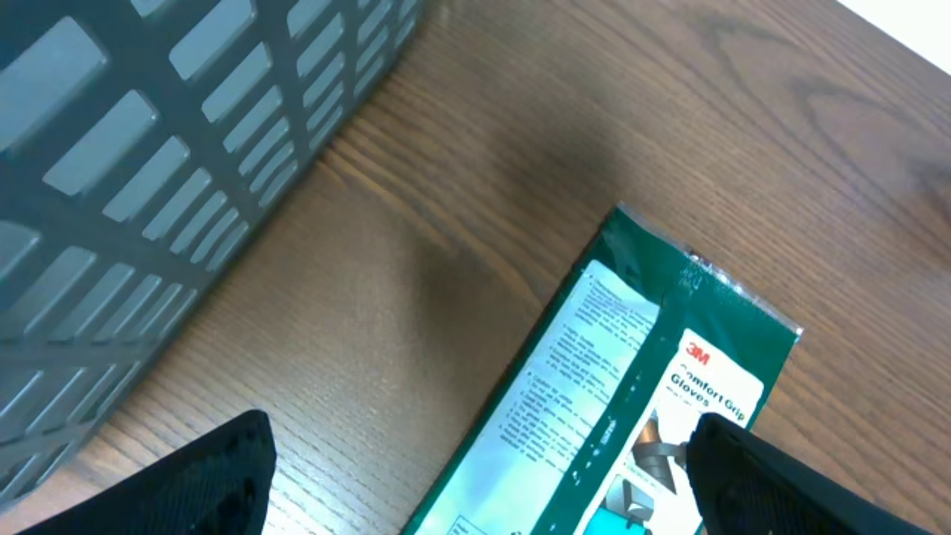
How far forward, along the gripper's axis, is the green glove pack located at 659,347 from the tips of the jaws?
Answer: Looks like 16.1 centimetres.
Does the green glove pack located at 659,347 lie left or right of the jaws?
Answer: Pretty sure it's right.
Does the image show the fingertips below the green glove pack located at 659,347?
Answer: Yes.
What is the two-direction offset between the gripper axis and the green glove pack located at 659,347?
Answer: Shift 10.5 centimetres right and 9.2 centimetres down.
